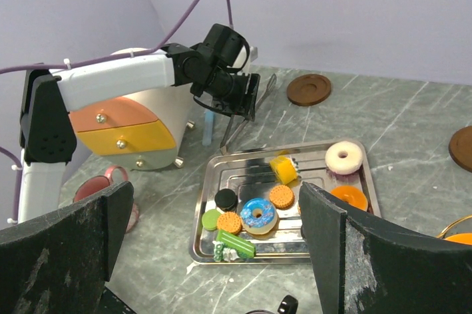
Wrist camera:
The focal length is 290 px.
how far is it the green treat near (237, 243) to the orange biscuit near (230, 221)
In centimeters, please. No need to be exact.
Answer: 6
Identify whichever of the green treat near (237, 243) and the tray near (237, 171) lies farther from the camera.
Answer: tray
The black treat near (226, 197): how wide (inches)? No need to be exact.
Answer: 2
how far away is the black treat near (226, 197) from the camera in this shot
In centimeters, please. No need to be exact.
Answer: 60
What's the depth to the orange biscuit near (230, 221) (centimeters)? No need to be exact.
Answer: 56
